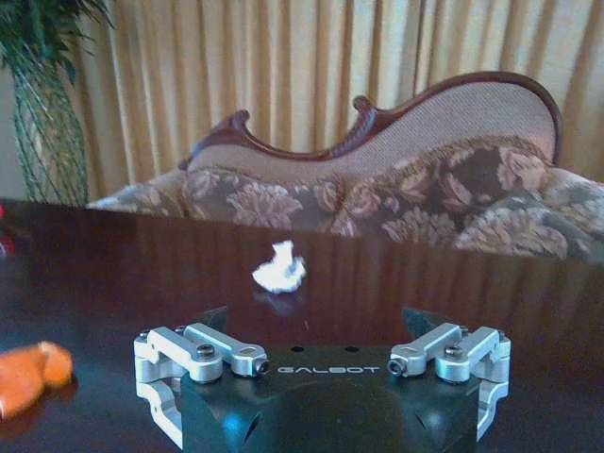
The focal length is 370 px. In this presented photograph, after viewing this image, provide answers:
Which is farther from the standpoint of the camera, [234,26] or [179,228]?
[234,26]

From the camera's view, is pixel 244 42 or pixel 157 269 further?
pixel 244 42

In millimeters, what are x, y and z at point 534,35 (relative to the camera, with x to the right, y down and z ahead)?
(1171, -957, 1819)

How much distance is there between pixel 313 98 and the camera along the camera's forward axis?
2140mm

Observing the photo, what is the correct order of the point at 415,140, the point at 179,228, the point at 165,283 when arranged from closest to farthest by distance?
the point at 165,283 → the point at 179,228 → the point at 415,140

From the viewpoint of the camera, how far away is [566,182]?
1.271 m

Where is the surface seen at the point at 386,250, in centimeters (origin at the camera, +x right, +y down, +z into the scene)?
(12.3, 3.1, 51.5)

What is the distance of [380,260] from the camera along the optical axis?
1.601 feet

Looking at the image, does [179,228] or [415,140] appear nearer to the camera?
[179,228]

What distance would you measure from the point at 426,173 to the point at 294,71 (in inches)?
44.54

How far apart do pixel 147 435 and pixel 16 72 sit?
2.098m

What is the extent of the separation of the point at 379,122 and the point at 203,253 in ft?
4.310

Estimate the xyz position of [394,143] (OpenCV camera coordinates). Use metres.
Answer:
(0.410, -0.361, 1.582)

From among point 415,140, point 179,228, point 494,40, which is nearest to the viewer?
point 179,228

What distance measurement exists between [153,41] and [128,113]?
1.586ft

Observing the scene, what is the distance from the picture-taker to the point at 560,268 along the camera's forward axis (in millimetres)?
481

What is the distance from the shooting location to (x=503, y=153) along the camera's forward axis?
1275mm

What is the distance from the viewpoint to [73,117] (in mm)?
1913

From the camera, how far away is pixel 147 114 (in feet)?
7.878

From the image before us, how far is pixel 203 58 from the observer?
2.218 metres

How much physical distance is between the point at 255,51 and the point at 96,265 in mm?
1972

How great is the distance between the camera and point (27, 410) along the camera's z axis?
26.6 centimetres

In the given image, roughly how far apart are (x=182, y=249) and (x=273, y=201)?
3.448 feet
